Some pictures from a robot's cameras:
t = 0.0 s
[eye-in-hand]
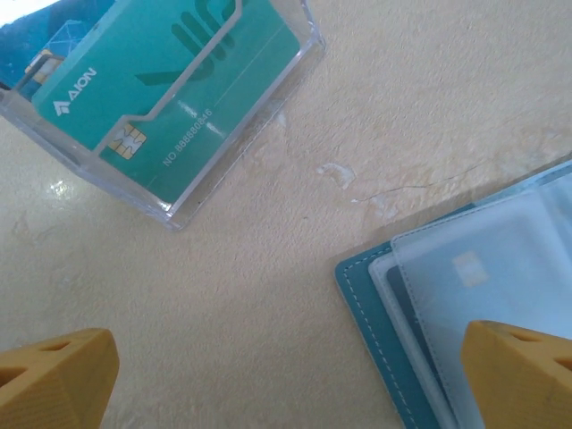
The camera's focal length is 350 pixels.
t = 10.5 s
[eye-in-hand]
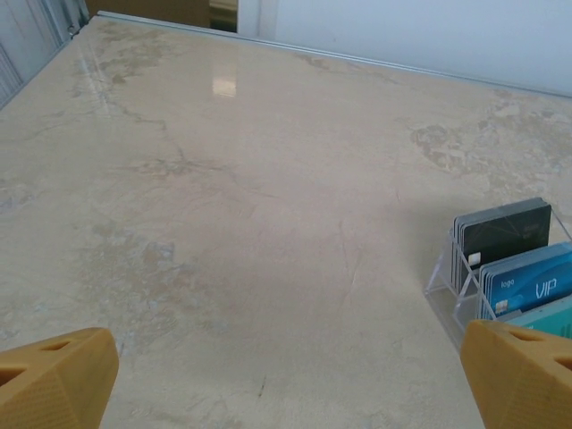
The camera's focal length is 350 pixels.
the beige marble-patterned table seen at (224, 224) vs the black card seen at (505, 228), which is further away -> the beige marble-patterned table
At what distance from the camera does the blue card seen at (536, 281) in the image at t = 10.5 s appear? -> 0.252 m
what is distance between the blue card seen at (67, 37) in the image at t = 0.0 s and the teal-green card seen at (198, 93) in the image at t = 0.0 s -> 0.048 m
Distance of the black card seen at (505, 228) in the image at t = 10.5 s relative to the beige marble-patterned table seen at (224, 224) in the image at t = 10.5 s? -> 0.224 m
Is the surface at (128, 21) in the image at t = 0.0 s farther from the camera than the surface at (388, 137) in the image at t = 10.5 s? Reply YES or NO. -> NO
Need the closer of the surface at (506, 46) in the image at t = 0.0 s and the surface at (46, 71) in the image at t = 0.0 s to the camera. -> the surface at (46, 71) in the image at t = 0.0 s
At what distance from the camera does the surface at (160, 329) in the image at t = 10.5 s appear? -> 0.252 m
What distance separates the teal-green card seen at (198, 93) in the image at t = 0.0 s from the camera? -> 0.130 m
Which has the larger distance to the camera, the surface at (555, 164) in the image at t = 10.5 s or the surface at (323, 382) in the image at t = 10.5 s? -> the surface at (555, 164) in the image at t = 10.5 s
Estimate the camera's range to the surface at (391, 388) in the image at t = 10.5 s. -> 0.245 m
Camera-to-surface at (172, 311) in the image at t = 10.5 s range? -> 0.260 m
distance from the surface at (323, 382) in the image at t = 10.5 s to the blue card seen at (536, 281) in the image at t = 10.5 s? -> 0.172 m
